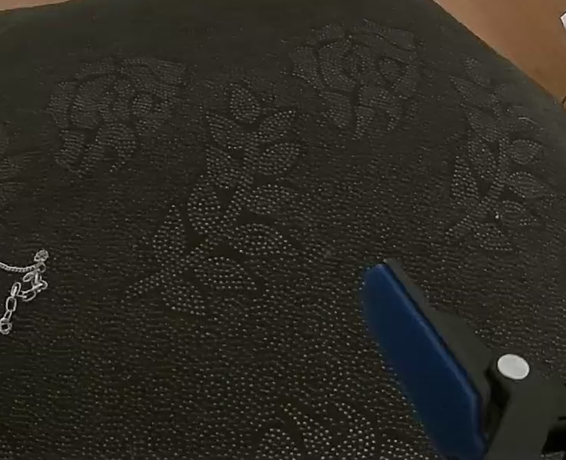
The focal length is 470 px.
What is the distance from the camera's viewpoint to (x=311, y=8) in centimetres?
32.7

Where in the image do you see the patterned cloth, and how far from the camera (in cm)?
(249,173), 25.8 cm

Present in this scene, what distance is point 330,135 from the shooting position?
0.888 ft

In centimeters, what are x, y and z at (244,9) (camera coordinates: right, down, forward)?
(-2.4, -16.4, 32.6)

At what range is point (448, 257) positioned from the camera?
0.236 meters

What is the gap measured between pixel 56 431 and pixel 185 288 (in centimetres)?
9.5

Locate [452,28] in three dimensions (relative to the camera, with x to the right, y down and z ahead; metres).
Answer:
(0.136, -0.142, 0.320)

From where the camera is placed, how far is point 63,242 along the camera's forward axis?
23.4cm

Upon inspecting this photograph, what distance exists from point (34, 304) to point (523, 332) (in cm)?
24.9

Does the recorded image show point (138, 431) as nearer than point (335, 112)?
Yes

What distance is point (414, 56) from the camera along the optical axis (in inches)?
11.97

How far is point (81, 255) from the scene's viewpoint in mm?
231

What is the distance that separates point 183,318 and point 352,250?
0.089 m

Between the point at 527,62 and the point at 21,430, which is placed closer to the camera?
the point at 21,430

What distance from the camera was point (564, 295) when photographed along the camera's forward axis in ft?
0.739

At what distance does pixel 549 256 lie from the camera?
236mm

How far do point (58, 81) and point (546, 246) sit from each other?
1.085 feet

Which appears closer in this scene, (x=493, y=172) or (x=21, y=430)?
(x=21, y=430)
